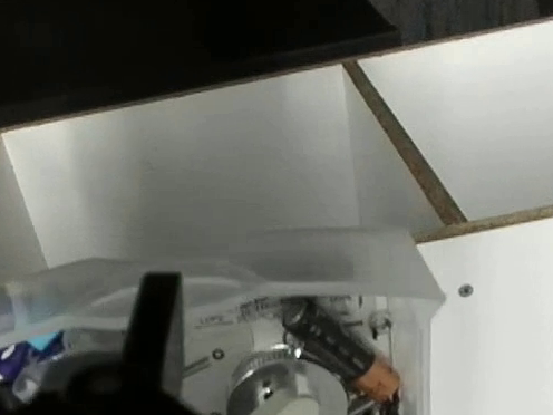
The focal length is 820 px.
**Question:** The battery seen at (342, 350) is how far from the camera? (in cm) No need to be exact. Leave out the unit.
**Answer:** 28

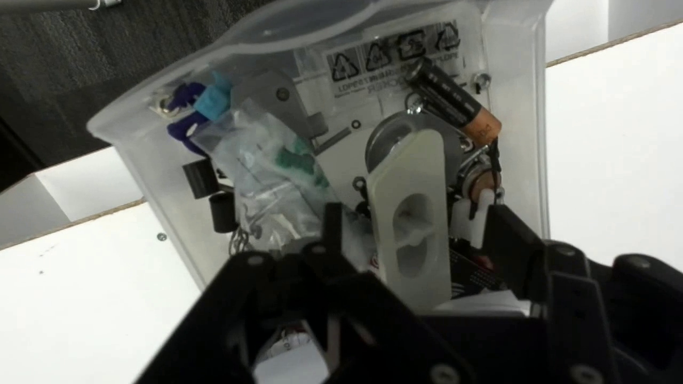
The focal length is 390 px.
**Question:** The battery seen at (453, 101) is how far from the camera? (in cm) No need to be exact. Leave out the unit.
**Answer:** 17

